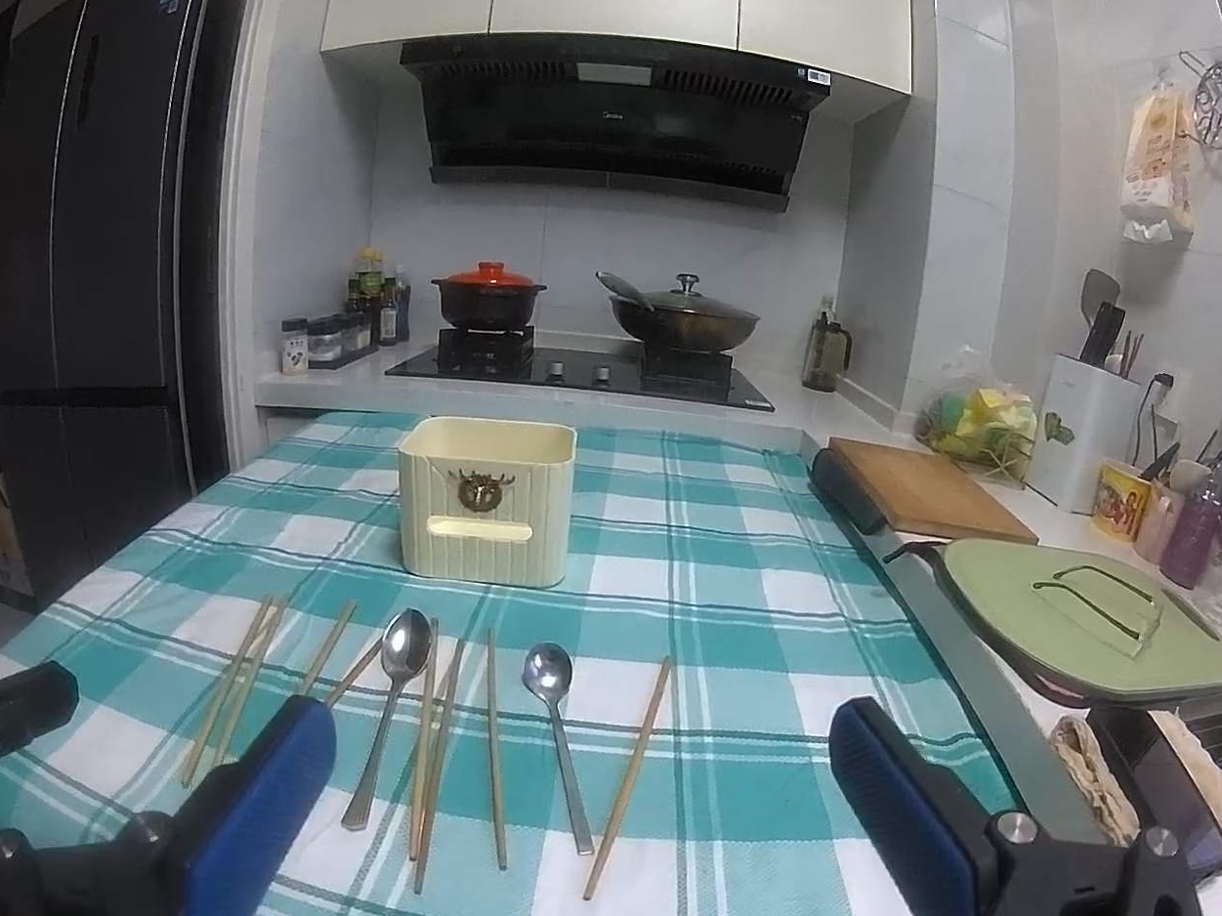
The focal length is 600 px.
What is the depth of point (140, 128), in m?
0.752
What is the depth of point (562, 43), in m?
0.903
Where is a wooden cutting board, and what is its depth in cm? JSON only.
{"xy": [918, 491], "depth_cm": 67.6}
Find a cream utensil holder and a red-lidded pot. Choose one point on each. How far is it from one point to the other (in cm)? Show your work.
Cream utensil holder: at (484, 486), depth ≈ 51.7 cm
Red-lidded pot: at (484, 297), depth ≈ 115.9 cm
Difference in the image plane ≈ 44.2 cm
Depth difference = 115.9 − 51.7 = 64.2 cm
Straight-line distance = √(difference in the image plane² + depth difference²) = √(44.2² + 64.2²) = 77.9 cm
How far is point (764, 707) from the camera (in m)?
0.427
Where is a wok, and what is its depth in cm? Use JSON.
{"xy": [685, 319], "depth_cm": 109.4}
